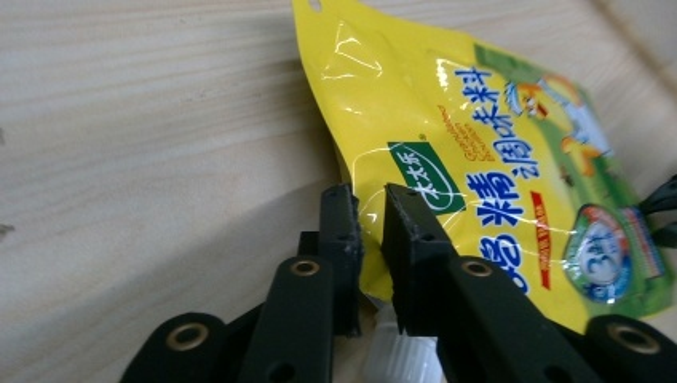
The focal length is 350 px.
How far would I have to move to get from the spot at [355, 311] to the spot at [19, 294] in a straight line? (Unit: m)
0.083
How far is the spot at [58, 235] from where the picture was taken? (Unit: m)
0.093
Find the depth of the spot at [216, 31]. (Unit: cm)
14.0
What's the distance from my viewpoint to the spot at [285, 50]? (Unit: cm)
15.0
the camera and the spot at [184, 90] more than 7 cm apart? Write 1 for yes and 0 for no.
1
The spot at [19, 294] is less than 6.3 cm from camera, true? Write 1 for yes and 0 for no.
0
